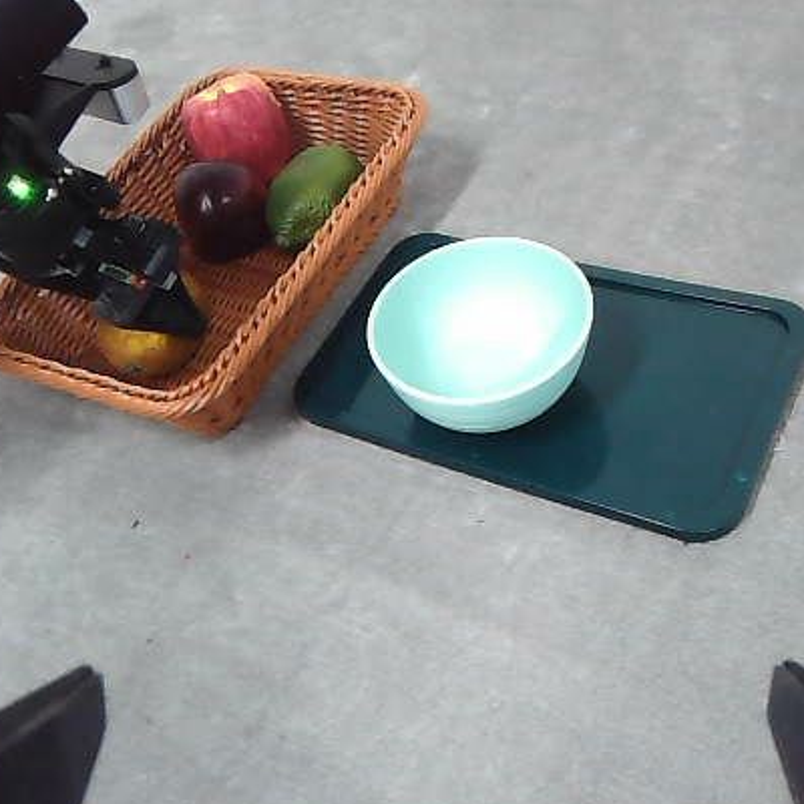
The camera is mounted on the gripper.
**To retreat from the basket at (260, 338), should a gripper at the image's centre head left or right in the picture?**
Right

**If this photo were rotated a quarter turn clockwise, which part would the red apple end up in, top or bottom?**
Top

